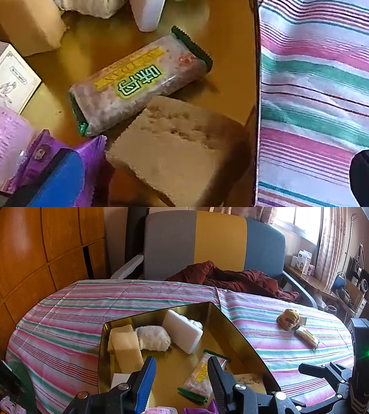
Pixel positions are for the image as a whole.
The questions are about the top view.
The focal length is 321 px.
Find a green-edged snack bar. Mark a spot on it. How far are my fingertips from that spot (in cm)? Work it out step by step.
Where the fingertips would meet: at (218, 145), depth ≈ 12.9 cm
Green-edged snack bar: at (140, 88), depth ≈ 21.6 cm
Ahead = object depth - fingertip depth = 21.6 - 12.9 = 8.7 cm
Right of the fingertips ≈ -5.3 cm
Down from the fingertips ≈ -1.5 cm
Total distance = sqrt(ahead^2 + right^2 + down^2) = sqrt(8.7^2 + (-5.3)^2 + (-1.5)^2) = 10.3 cm
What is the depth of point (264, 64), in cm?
25.4
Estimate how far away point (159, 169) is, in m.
0.16
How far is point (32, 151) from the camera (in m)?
0.19
